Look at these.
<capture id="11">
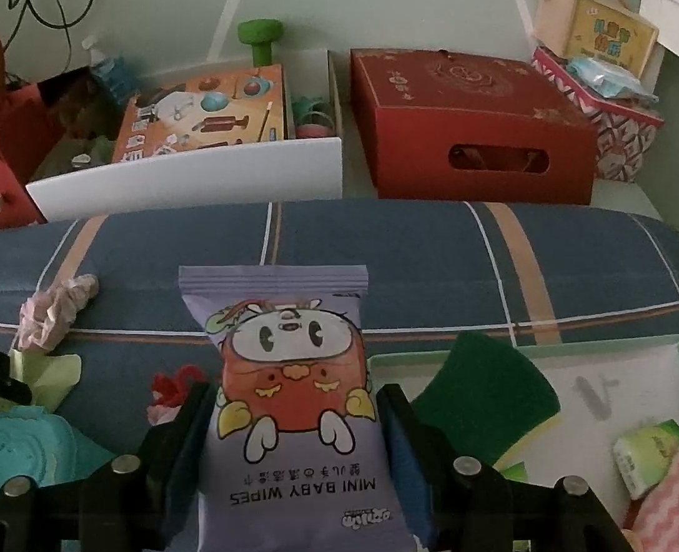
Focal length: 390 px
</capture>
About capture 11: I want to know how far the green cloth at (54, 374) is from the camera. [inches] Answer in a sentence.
The depth is 9.6 inches.
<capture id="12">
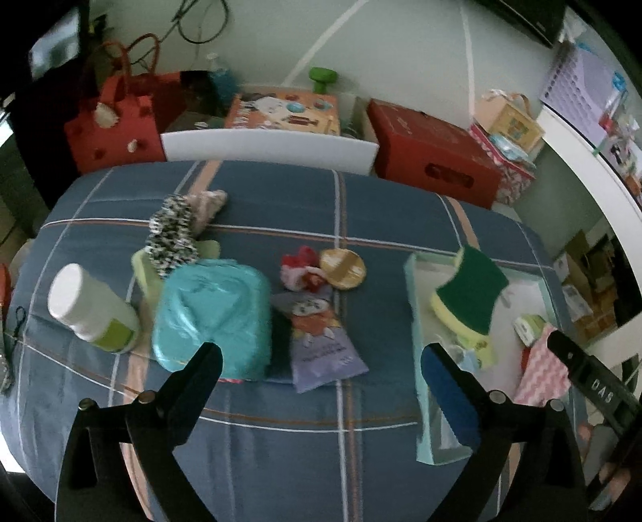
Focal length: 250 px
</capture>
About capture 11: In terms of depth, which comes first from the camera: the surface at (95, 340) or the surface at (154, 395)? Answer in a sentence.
That's the surface at (154, 395).
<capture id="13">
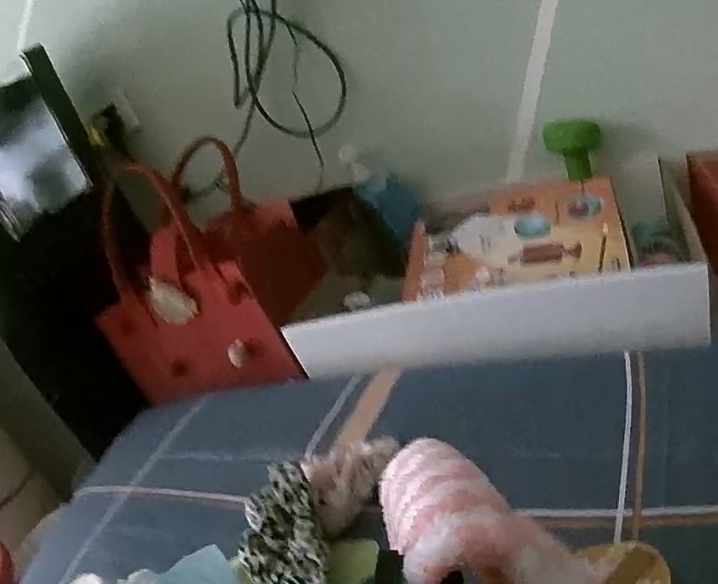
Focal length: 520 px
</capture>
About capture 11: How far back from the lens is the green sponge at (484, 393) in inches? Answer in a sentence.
I'd say 7.4 inches.
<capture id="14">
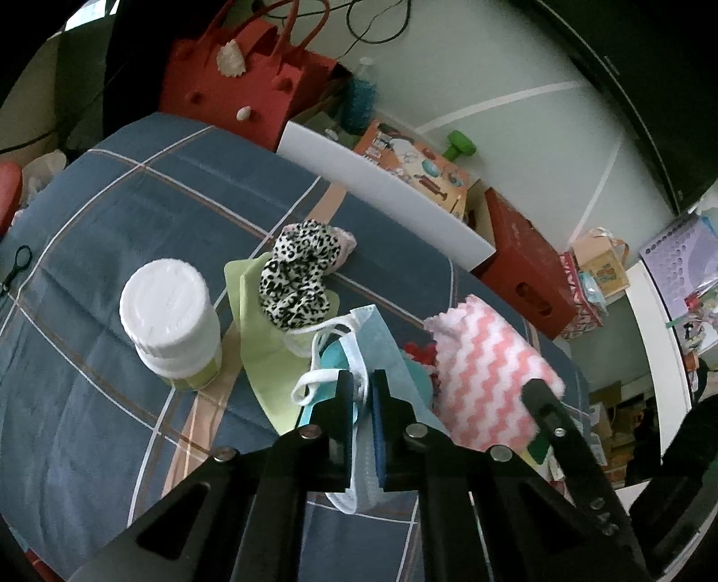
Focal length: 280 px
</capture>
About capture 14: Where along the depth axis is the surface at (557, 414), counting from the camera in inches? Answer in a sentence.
It's 4.5 inches away.
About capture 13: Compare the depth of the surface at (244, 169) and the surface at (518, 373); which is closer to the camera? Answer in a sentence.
That's the surface at (518, 373).
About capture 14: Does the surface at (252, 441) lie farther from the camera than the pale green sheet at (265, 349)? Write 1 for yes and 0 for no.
0
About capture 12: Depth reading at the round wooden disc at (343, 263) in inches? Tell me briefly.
Roughly 10.5 inches.
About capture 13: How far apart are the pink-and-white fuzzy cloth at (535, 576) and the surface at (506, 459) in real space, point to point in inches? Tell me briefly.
Best guess: 8.4 inches.
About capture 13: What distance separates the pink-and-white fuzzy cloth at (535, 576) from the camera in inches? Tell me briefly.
Approximately 4.0 inches.
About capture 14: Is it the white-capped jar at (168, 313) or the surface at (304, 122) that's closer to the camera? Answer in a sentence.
It looks like the white-capped jar at (168, 313) is nearer.
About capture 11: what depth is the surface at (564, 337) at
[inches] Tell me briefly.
Roughly 10.7 inches.
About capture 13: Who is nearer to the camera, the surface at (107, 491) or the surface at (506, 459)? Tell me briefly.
The surface at (506, 459).
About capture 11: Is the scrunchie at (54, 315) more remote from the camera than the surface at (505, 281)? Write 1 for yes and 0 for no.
0
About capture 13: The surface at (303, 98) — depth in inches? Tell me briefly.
About 28.4 inches.
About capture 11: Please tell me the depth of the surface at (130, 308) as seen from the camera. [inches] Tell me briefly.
Looks like 11.4 inches.
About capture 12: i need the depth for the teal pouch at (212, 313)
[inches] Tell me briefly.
Somewhere near 5.8 inches.
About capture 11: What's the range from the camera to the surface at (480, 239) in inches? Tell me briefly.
13.4 inches.
